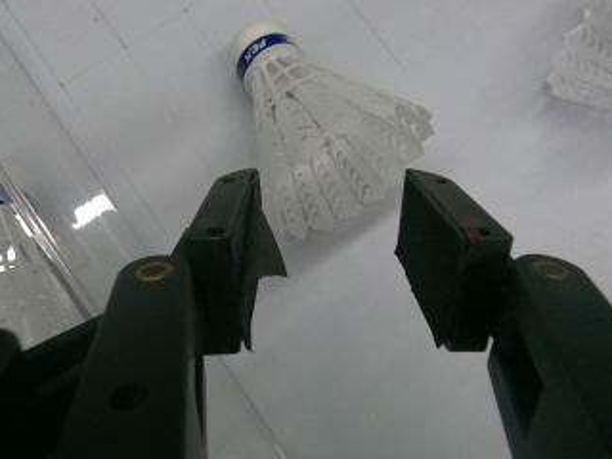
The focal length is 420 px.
depth from camera for the point at [563, 27]
[1] 68 millimetres
[2] 183 millimetres
[3] 300 millimetres
[4] 111 millimetres
-> 2
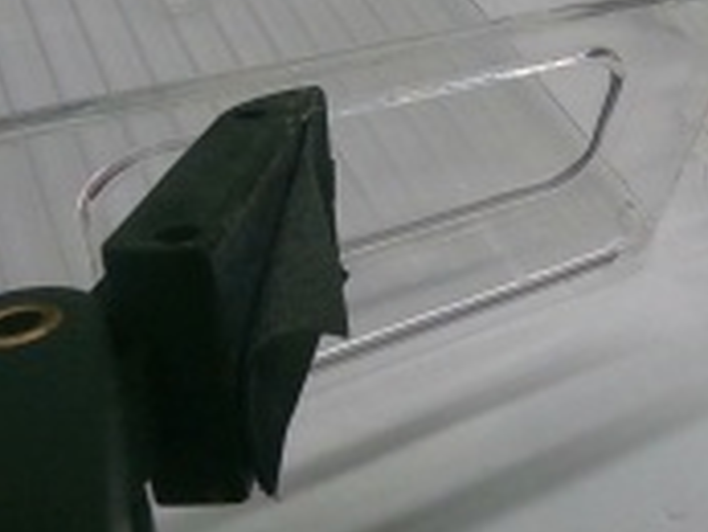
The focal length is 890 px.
depth from camera for the point at [296, 194]
[1] 398 millimetres
[2] 806 millimetres
[3] 197 millimetres
[4] 97 millimetres
-> 4
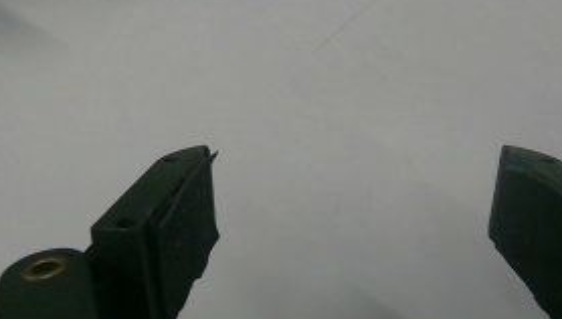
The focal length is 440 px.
depth from camera for the point at [263, 158]
[1] 36 millimetres
[2] 61 millimetres
[3] 177 millimetres
[4] 104 millimetres
-> 3
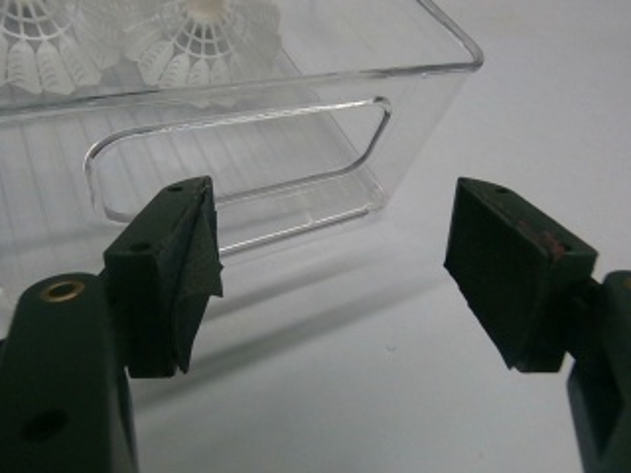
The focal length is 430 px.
depth from camera for the point at [531, 363]
[1] 58 millimetres
[2] 85 millimetres
-> 2
